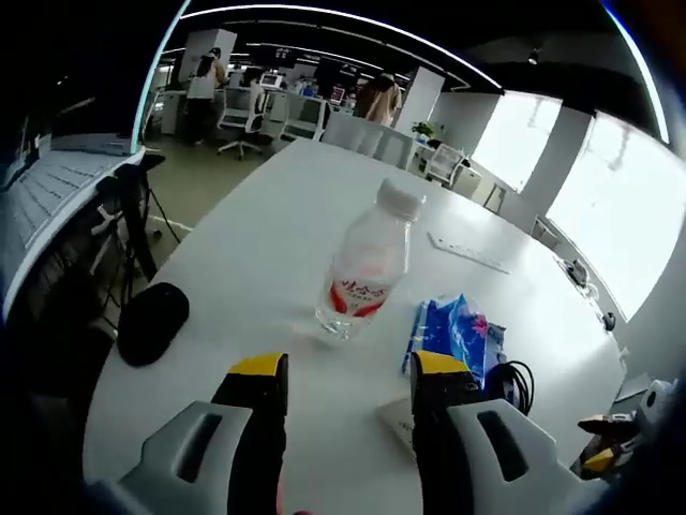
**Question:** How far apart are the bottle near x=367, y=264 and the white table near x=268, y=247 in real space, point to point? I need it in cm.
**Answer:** 19.7

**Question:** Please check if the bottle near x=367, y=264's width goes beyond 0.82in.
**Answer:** yes

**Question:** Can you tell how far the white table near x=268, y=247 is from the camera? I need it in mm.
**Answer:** 307

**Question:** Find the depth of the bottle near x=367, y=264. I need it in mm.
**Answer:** 157

